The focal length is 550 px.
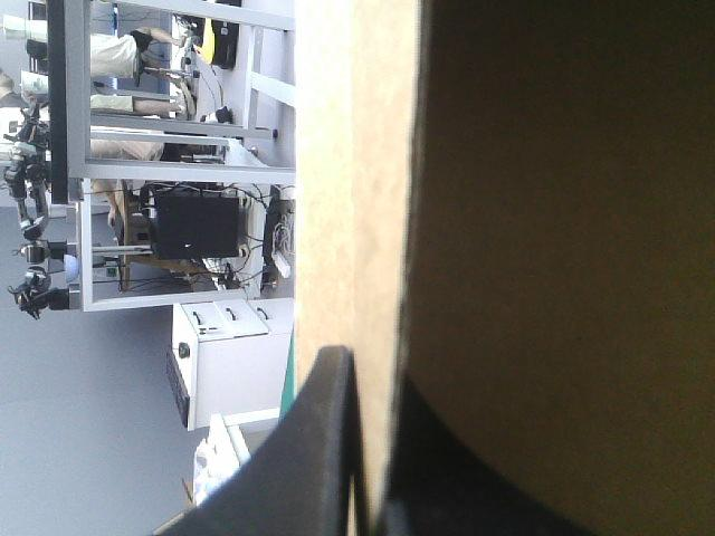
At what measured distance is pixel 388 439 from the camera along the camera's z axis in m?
0.080

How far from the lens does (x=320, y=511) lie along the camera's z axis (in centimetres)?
6.2

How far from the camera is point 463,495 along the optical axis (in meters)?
0.066

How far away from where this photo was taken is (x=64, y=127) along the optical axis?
1271 millimetres

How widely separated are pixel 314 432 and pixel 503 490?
28 millimetres

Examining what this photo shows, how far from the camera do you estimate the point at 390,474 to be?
0.234ft

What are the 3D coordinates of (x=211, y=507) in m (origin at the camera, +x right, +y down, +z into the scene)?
(-0.016, 0.031, 0.064)

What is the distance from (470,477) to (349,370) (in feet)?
0.123

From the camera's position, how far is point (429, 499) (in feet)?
0.213

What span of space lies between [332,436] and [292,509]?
1.9cm

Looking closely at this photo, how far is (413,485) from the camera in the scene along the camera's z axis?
68 mm

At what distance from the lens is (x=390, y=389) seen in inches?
3.46

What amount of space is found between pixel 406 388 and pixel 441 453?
0.020 meters

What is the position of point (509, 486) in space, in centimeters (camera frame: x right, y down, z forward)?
(1.9, 3.0, 6.8)

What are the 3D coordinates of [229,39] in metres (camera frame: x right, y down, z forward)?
(-0.711, -1.160, 3.201)

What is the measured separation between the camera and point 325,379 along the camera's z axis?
9.9 cm
